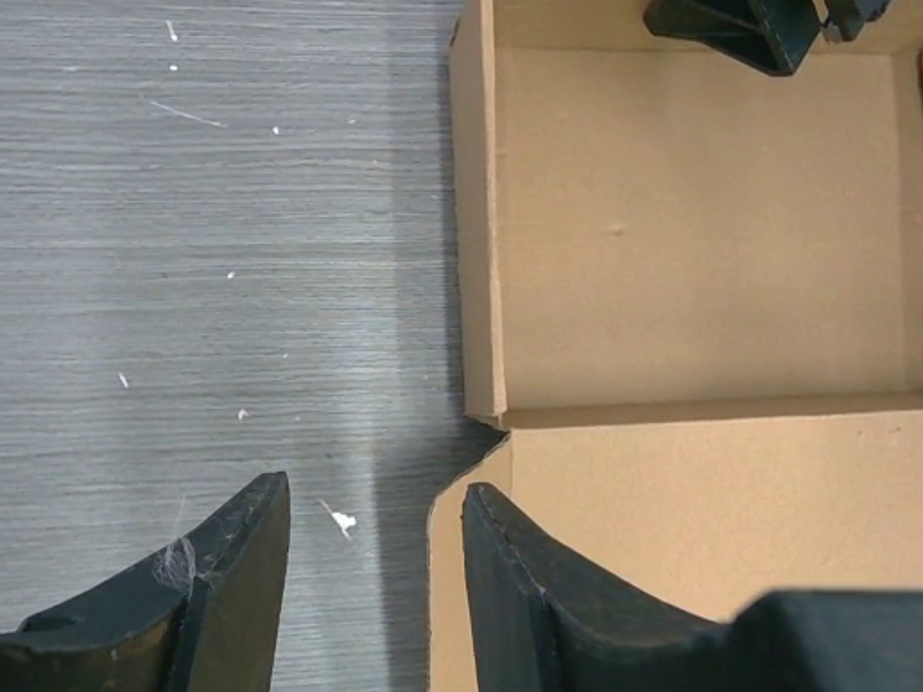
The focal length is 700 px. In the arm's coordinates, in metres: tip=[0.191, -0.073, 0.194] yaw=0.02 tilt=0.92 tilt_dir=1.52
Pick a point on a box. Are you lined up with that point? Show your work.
Box: at (707, 244)
Spot straight below the gripper: (333, 454)
Error right in the image ~ 0.187 m
Error up in the image ~ 0.107 m
Image right, in the arm's axes = (cos(yaw), sin(yaw)) = (cos(0.02), sin(0.02)) = (1.000, 0.020)
Image up, in the arm's axes = (-sin(yaw), cos(yaw)) = (-0.020, 1.000)
Move = error right * image right + error up * image up = 0.187 * (1.000, 0.020) + 0.107 * (-0.020, 1.000) = (0.185, 0.111) m
New position = tip + move = (0.191, -0.073) + (0.185, 0.111) = (0.376, 0.038) m
Distance to move = sqrt(0.185**2 + 0.111**2) = 0.216 m
Lined up (within 0.02 m)? 0.216 >= 0.02, so no
